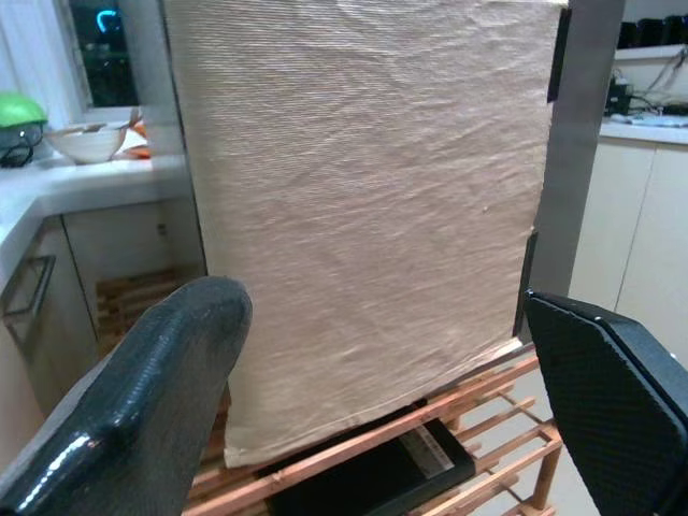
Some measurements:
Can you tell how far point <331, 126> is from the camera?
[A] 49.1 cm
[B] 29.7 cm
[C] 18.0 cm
[B]
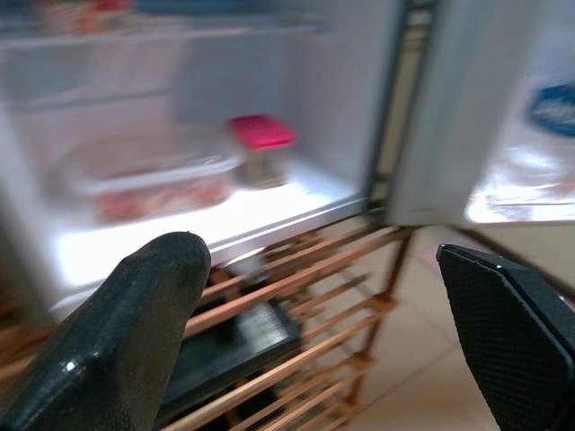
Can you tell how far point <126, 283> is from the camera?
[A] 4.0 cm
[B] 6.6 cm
[B]
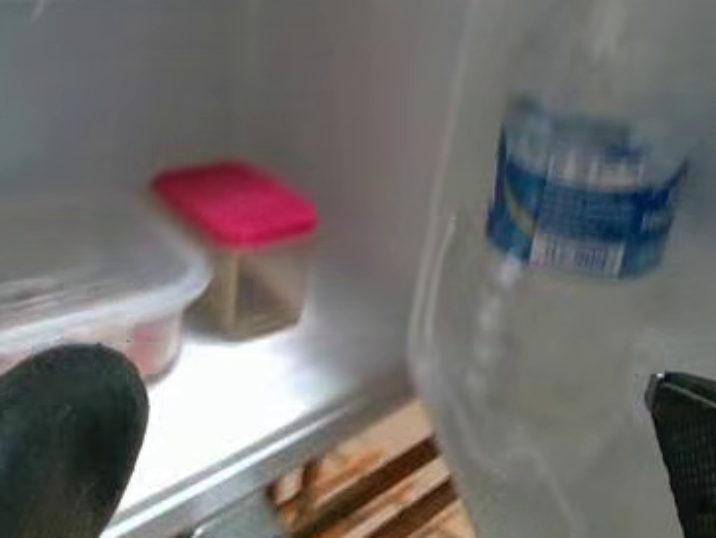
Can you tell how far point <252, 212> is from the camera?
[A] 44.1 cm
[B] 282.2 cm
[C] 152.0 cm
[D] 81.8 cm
[A]
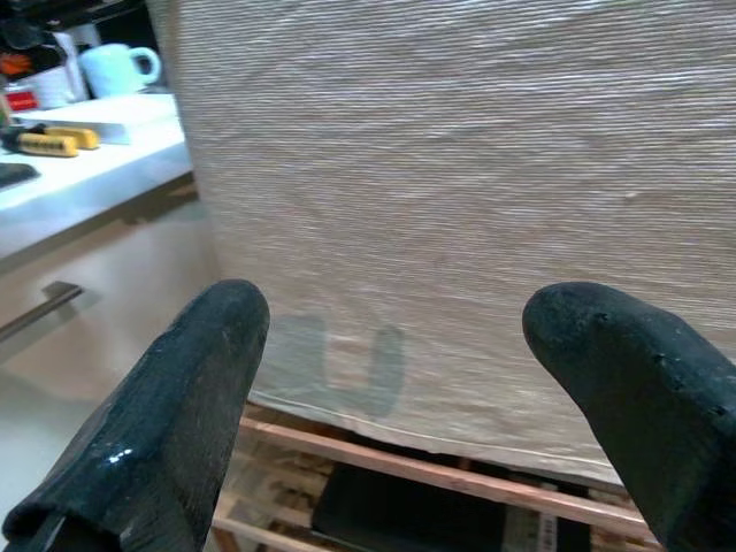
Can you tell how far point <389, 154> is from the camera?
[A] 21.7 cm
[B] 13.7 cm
[A]
